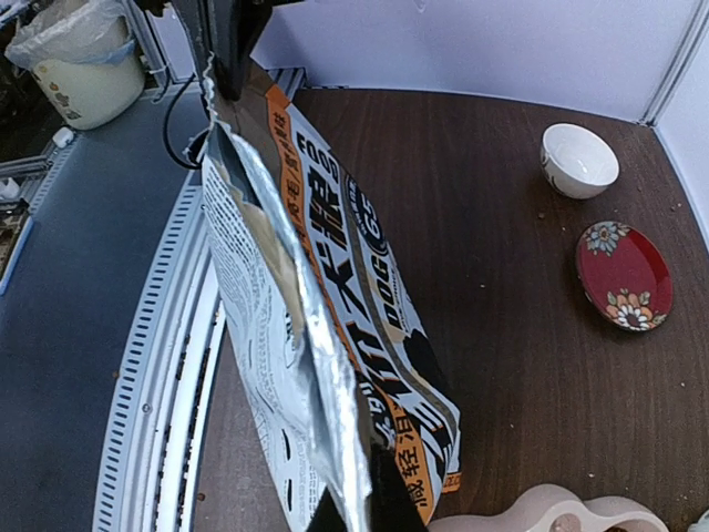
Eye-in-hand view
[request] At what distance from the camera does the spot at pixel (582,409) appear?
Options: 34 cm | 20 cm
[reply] 34 cm
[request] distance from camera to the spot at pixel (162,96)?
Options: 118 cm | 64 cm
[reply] 64 cm
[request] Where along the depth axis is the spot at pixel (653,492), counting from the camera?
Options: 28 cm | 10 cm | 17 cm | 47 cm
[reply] 28 cm
